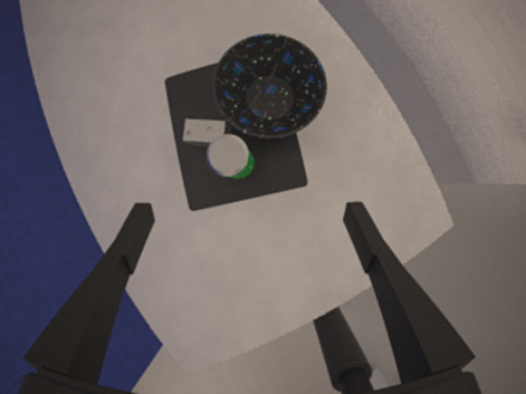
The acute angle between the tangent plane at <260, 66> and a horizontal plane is 57 degrees.
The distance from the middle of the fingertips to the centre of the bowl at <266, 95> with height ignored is 17 cm.
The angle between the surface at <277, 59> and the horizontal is 59 degrees.
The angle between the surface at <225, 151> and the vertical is 90 degrees.
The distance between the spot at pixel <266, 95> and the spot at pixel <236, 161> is 19 cm.
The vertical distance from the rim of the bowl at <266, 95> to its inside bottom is 7 cm.
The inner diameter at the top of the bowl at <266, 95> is 16 cm.
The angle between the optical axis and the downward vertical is 3 degrees.
